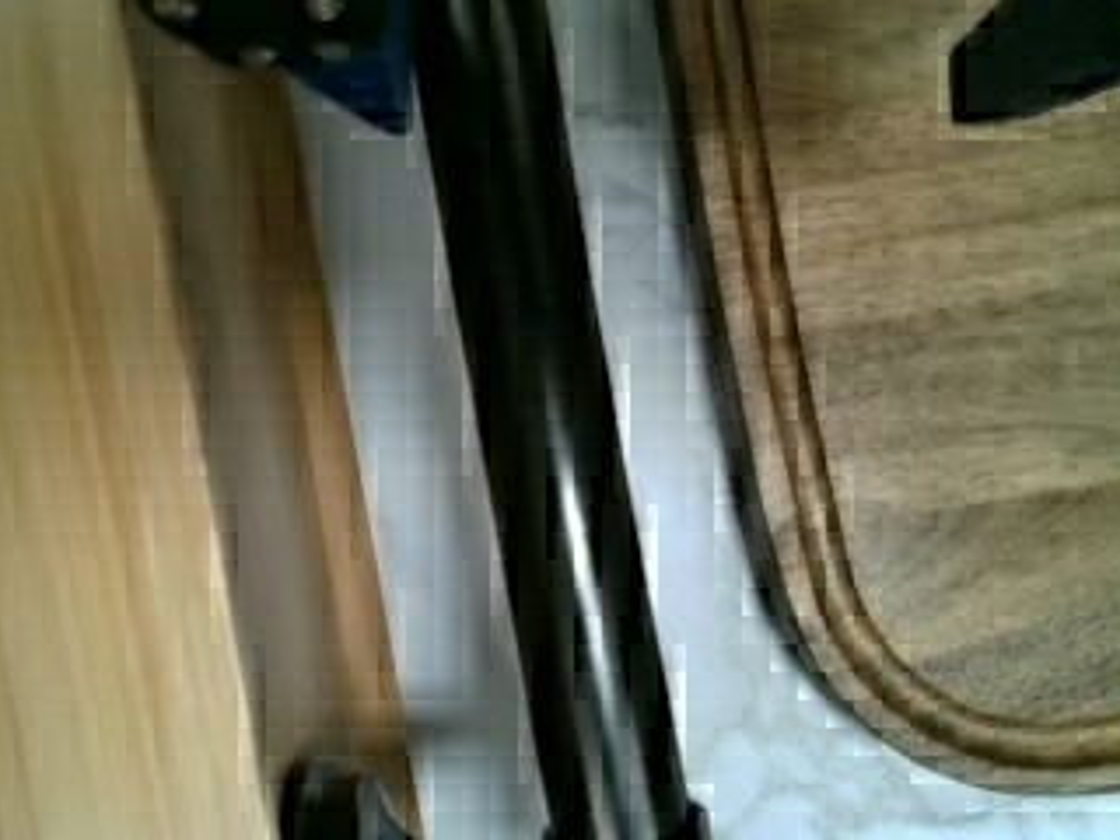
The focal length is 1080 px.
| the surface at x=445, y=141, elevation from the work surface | 8.5 centimetres |
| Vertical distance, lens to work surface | 24.5 centimetres |
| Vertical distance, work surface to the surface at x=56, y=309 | 12.6 centimetres |
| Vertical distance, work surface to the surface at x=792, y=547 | 1.7 centimetres |
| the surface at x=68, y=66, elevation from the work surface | 12.6 centimetres |
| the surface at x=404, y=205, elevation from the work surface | 0.0 centimetres |
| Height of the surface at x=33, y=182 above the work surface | 12.6 centimetres |
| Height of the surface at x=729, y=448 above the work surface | 0.0 centimetres |
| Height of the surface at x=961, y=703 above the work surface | 1.7 centimetres |
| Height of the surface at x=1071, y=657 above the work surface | 1.8 centimetres |
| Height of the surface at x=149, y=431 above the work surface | 12.6 centimetres |
